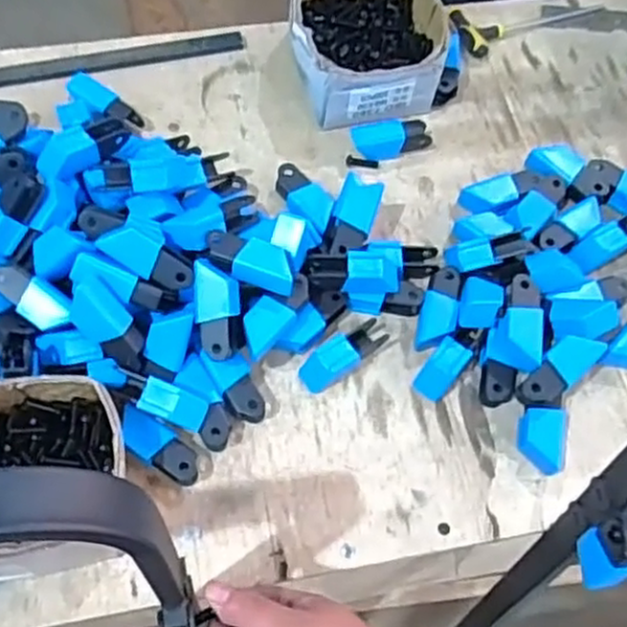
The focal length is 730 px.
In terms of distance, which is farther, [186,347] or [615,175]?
[615,175]

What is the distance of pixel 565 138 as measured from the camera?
34.05 inches

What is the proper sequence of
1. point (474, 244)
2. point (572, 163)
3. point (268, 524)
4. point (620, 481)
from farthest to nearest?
point (572, 163) → point (474, 244) → point (268, 524) → point (620, 481)

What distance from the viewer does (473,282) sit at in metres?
0.707

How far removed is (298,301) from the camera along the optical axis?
2.153 ft

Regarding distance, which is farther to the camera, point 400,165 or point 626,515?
point 400,165

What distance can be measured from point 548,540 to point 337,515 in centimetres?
18.2

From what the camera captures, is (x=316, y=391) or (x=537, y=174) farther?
(x=537, y=174)

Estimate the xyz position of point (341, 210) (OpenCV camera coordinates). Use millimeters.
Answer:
(26, -100, 715)

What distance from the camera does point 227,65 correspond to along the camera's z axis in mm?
851

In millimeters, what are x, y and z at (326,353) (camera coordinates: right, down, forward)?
(12, 37, 663)

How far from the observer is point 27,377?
22.69 inches

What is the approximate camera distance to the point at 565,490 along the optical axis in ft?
2.142

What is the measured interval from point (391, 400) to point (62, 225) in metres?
0.339

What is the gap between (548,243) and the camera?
2.479ft

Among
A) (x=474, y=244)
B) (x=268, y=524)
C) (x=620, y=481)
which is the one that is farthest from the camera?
(x=474, y=244)

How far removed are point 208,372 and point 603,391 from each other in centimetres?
37.2

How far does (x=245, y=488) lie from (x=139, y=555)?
265mm

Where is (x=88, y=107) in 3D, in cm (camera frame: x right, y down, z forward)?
(-23.2, -21.2, 74.9)

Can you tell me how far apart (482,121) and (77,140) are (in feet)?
1.501

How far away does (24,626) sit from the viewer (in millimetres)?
569

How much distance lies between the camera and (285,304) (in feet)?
2.141

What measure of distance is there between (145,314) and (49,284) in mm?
85
